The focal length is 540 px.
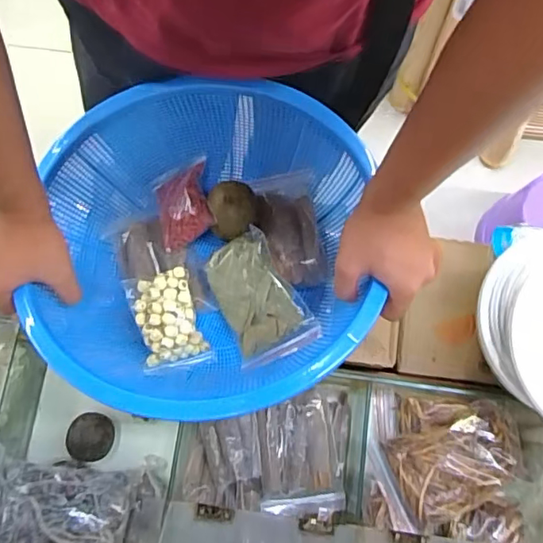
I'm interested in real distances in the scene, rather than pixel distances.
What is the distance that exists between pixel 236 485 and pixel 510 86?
1.655 ft

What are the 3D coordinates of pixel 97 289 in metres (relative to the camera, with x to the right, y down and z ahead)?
(-0.207, 0.021, 0.646)

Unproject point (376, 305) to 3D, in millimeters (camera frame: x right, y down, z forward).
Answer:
(94, 30, 486)

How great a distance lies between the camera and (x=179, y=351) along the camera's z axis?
56.2 cm

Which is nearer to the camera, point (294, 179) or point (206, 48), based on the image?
point (206, 48)

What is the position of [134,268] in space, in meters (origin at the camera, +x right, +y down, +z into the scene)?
(-0.147, -0.003, 0.581)

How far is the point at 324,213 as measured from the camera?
601 mm

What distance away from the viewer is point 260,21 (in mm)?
449

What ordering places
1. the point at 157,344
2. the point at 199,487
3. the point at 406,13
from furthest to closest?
1. the point at 199,487
2. the point at 157,344
3. the point at 406,13

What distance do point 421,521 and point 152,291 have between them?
37.7 centimetres

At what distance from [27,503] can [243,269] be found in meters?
0.300

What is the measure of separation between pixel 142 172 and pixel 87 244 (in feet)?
0.358

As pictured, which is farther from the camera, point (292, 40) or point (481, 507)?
point (481, 507)

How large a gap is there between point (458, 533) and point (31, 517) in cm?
43.4

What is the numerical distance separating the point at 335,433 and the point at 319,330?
0.170 m

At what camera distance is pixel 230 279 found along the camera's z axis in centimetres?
56.8

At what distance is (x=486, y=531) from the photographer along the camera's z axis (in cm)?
58.1

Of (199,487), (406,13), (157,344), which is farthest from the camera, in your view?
(199,487)

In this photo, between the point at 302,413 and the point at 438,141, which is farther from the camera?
the point at 302,413

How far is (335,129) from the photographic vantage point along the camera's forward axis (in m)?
0.543

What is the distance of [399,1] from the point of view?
18.04 inches

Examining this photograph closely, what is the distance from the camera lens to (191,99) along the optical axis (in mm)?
566

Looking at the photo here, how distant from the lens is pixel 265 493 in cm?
62.3
